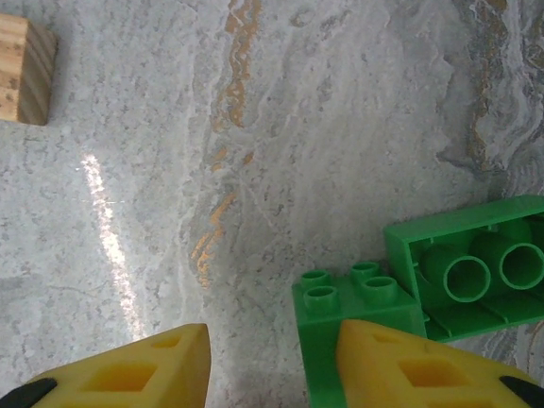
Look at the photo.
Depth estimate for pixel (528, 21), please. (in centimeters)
I'd estimate 11.6 cm.
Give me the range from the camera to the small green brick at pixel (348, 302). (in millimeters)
Its depth is about 103 mm.
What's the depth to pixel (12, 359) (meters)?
0.127 m from the camera.
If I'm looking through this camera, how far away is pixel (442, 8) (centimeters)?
I'd estimate 11.5 cm.
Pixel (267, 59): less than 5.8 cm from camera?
no
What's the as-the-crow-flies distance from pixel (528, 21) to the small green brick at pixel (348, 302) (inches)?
About 4.2 in apart.
